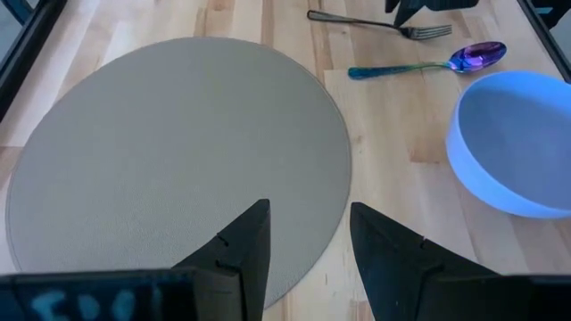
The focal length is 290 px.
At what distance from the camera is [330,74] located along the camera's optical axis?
38.6 centimetres

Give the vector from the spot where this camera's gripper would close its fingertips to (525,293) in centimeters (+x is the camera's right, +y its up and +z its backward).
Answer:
(2.1, 0.2, 7.2)

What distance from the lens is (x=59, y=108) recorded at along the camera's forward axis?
0.360 metres

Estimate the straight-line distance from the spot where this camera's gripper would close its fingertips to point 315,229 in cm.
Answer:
18.9

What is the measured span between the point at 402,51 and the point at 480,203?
230 millimetres

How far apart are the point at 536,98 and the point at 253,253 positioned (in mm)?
373

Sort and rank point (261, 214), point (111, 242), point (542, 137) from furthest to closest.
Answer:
point (542, 137) > point (111, 242) > point (261, 214)

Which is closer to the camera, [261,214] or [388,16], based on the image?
[261,214]

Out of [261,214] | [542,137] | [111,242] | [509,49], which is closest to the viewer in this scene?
[261,214]

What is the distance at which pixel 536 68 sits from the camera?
39.0 cm

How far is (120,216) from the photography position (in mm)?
297

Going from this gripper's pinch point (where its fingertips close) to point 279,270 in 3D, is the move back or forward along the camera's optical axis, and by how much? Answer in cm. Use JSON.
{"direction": "forward", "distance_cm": 16.4}

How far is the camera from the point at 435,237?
0.287 metres

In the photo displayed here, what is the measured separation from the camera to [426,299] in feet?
0.193

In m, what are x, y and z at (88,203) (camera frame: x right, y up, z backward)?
(-0.211, -0.043, -0.303)

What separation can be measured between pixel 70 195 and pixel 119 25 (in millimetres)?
275

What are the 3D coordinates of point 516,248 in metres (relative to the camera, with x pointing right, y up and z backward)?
(0.225, -0.084, -0.282)

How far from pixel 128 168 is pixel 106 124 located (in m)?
0.072

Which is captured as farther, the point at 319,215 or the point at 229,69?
the point at 229,69

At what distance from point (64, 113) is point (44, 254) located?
17.4 cm

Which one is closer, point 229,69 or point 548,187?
point 548,187

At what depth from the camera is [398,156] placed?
1.081ft

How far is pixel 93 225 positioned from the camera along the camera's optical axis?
0.961 feet

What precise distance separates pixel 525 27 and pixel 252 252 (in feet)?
1.824

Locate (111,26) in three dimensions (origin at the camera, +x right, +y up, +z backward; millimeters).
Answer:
(-267, 207, -431)

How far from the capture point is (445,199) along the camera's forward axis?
1.002ft

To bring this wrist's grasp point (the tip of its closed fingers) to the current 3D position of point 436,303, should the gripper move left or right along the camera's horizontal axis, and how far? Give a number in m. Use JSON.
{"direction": "right", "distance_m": 0.019}
